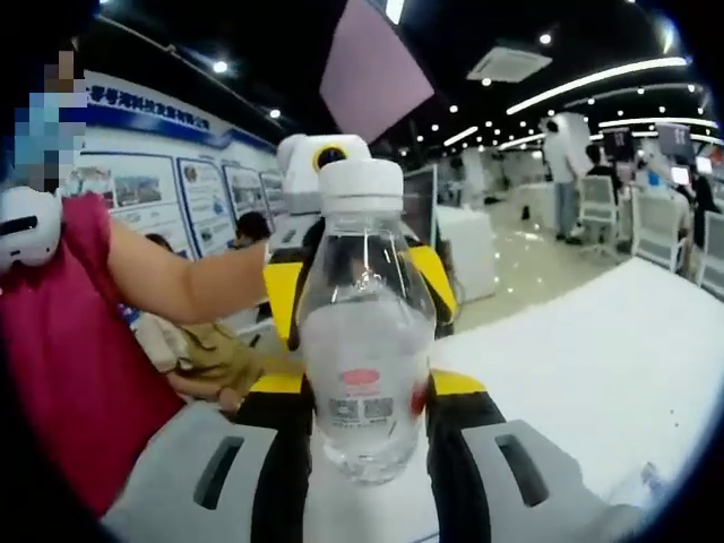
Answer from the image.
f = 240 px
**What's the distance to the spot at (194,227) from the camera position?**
1.602 m

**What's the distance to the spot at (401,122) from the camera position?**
0.484 m

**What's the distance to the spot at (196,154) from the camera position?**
1.653 m

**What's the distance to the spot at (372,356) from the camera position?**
0.072 m

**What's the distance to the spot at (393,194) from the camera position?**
0.082 m

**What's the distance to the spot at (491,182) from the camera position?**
4.591 m

